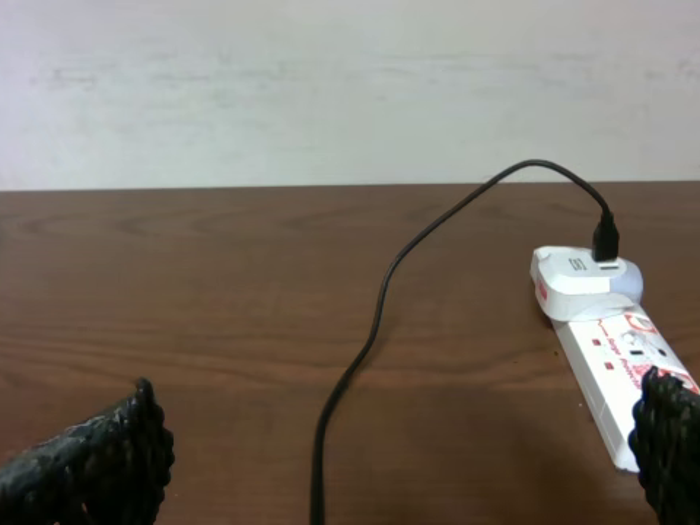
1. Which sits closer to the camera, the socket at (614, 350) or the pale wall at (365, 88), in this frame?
the socket
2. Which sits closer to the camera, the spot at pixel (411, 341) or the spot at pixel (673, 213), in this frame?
the spot at pixel (411, 341)
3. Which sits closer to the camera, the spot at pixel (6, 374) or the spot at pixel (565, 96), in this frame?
the spot at pixel (6, 374)
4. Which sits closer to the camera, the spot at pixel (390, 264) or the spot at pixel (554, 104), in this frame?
the spot at pixel (390, 264)
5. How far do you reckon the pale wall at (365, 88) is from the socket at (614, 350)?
about 402 mm
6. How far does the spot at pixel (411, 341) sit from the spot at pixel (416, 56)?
about 345 mm
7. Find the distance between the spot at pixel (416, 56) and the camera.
about 530 mm
